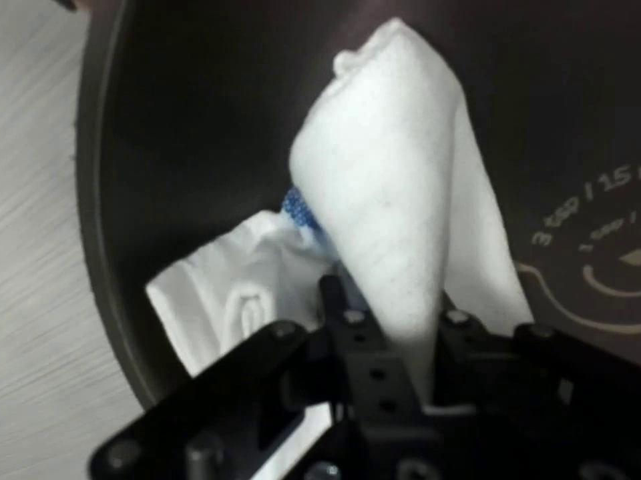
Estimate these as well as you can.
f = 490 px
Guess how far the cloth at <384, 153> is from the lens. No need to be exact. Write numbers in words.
fourteen centimetres
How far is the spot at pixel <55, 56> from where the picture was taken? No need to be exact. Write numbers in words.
sixteen centimetres
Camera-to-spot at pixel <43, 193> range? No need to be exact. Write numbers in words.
nineteen centimetres
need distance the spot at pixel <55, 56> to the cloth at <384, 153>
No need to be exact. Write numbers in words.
twelve centimetres
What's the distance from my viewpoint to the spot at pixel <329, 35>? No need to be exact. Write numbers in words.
fourteen centimetres
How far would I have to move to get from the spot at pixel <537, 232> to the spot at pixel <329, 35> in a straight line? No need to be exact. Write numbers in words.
nine centimetres
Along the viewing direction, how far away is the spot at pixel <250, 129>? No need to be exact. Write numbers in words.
fifteen centimetres
